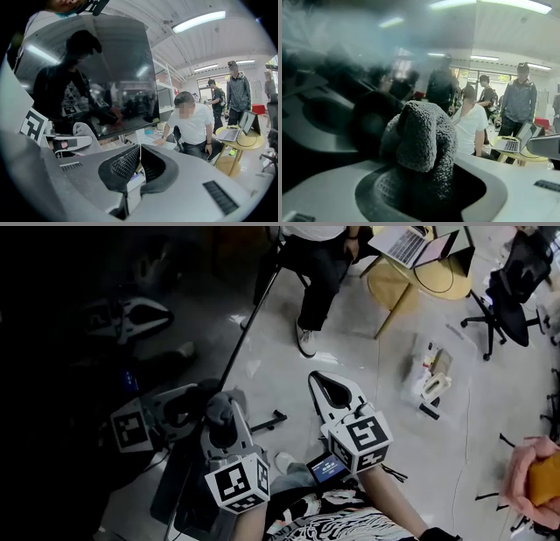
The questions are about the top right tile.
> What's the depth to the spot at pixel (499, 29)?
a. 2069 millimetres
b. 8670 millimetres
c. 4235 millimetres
a
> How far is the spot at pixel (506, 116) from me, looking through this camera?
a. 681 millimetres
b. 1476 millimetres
b
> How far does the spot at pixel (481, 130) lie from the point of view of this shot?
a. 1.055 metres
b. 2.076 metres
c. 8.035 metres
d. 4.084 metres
a
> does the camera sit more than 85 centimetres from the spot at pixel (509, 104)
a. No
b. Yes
b
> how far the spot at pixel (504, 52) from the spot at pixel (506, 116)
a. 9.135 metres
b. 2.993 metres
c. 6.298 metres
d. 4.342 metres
b
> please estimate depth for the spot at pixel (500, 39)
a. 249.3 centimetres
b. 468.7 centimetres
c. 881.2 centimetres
a
